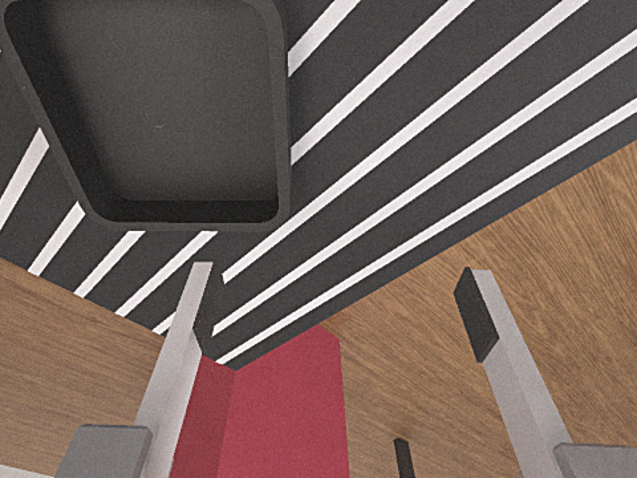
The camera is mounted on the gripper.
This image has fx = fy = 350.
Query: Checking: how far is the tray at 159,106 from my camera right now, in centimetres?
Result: 17.8cm
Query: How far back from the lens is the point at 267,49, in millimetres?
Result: 163mm
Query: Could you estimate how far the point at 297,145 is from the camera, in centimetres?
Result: 19.7cm
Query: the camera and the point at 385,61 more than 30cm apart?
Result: no
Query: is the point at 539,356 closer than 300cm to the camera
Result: yes
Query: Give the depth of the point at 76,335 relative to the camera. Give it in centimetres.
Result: 184.5cm
